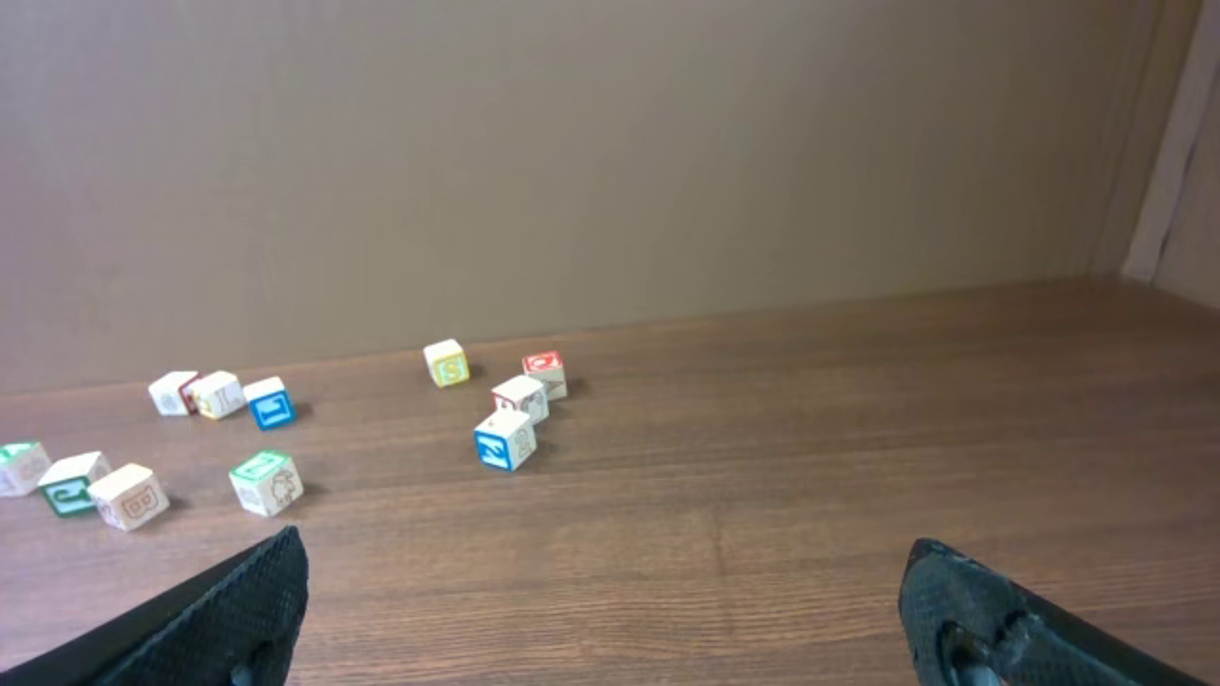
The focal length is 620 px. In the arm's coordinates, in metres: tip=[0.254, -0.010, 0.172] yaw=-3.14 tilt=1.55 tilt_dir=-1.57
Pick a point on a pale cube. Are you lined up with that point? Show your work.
Pale cube: pixel (506, 441)
Spot straight below the gripper: below the image
Gap right in the image ≈ -0.086 m
Gap up in the image ≈ 0.285 m
Image right, in the arm's axes = (cos(yaw), sin(yaw)) = (cos(-3.14), sin(-3.14)) = (-1.000, -0.002)
Image up, in the arm's axes = (-sin(yaw), cos(yaw)) = (0.002, -1.000)
Move = gap right × image right + gap up × image up = -0.086 × (-1.000, -0.002) + 0.285 × (0.002, -1.000) = (0.087, -0.285) m
New position = tip + move = (0.254, -0.010) + (0.087, -0.285) = (0.341, -0.295) m
Distance to move = √(0.087² + (-0.285)²) = 0.298 m
Lined up (within 0.02 m)? 0.298 ≥ 0.02, so no
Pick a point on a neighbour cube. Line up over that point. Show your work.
Neighbour cube: pixel (264, 477)
Spot straight below the gripper: below the image
Gap right in the image ≈ -0.245 m
Gap up in the image ≈ 0.258 m
Image right, in the arm's axes = (cos(yaw), sin(yaw)) = (cos(-3.14), sin(-3.14)) = (-1.000, -0.002)
Image up, in the arm's axes = (-sin(yaw), cos(yaw)) = (0.002, -1.000)
Move = gap right × image right + gap up × image up = -0.245 × (-1.000, -0.002) + 0.258 × (0.002, -1.000) = (0.246, -0.258) m
New position = tip + move = (0.254, -0.010) + (0.246, -0.258) = (0.500, -0.268) m
Distance to move = √(0.246² + (-0.258)²) = 0.356 m
Lined up before moving (within 0.02 m)? 0.356 ≥ 0.02, so no
